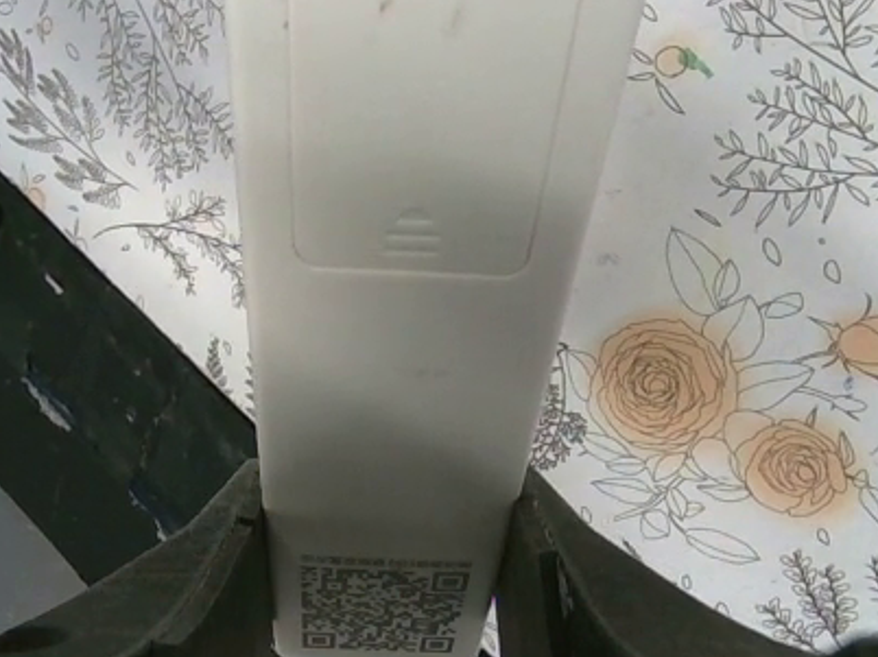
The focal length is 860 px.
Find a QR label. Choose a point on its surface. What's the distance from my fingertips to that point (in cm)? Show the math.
Where the fingertips would meet: pixel (392, 478), depth ≈ 14.9 cm
QR label: pixel (363, 603), depth ≈ 13.2 cm
Forward = object depth − fingertip depth = 13.2 − 14.9 = -1.7 cm
Right of the fingertips ≈ -0.4 cm
Down from the fingertips ≈ 1.7 cm
Total distance = √(forward² + right² + down²) = √((-1.7)² + (-0.4)² + 1.7²) = 2.4 cm
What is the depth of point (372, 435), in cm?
10.8
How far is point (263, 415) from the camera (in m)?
0.11
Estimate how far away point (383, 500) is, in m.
0.12
